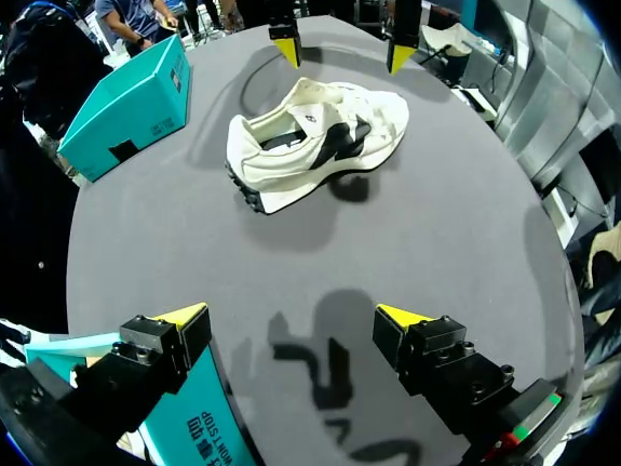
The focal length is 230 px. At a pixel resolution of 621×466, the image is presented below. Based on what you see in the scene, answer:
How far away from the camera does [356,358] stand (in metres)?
0.220

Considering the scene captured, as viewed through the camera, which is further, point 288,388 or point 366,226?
point 366,226

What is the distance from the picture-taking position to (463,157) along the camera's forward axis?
31.7 centimetres

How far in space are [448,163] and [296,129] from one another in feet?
0.814

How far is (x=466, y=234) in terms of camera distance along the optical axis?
266mm

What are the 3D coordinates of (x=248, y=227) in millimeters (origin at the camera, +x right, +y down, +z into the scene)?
(-79, -7, 286)

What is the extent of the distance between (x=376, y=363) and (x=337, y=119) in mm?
280

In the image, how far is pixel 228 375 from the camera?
21.5 cm

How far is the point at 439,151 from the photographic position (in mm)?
322

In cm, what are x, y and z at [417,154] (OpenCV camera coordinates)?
(17.1, -12.4, 32.1)

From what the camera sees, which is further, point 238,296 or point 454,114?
point 454,114

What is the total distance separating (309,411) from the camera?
197mm

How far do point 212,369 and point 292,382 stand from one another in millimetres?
93

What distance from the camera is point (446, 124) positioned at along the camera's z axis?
34.9 cm

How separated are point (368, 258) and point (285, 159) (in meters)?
0.147

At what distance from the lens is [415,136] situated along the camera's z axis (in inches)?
13.24

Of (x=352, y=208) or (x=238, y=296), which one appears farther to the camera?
(x=352, y=208)

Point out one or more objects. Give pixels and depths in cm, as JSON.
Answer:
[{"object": "sneaker", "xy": [316, 140], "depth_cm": 23.4}]
